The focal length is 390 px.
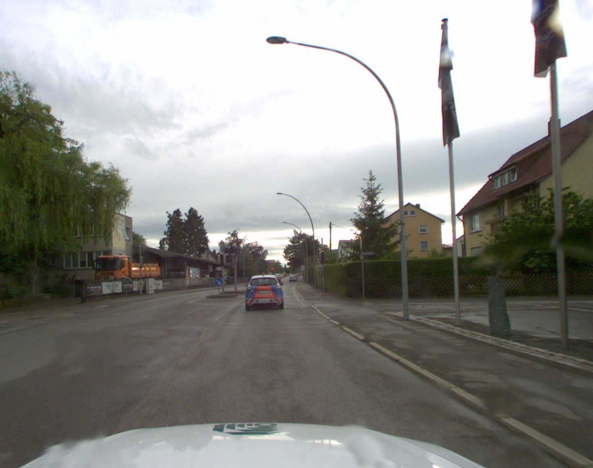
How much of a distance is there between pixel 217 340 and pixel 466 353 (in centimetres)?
507

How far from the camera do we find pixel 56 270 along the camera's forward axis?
122ft

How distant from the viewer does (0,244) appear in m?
21.0

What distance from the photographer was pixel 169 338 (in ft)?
29.6

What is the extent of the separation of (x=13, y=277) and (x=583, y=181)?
133 ft

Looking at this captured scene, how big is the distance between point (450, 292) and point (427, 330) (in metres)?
13.2

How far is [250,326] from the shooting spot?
1115cm

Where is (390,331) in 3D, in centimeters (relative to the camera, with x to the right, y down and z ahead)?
(219, 235, 972)

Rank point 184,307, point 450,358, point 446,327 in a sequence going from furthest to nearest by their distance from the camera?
1. point 184,307
2. point 446,327
3. point 450,358

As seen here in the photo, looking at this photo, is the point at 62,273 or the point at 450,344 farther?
the point at 62,273

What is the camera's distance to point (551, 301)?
16.7 meters

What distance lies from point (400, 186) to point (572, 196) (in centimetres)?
1324

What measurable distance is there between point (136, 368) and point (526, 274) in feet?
84.8

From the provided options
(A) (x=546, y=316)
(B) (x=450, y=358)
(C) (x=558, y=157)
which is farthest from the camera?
(A) (x=546, y=316)

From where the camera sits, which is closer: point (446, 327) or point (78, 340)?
point (78, 340)

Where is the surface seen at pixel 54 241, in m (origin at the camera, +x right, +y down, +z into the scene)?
(-21.27, 0.59, 31.79)

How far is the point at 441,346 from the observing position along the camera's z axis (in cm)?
777

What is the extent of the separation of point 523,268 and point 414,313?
14192 millimetres

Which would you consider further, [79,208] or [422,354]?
[79,208]

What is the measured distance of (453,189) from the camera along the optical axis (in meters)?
11.1

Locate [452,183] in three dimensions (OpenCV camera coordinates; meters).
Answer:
(3.97, -1.24, 11.20)

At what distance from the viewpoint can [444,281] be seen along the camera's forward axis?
2191cm

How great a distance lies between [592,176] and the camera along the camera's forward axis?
26308 mm
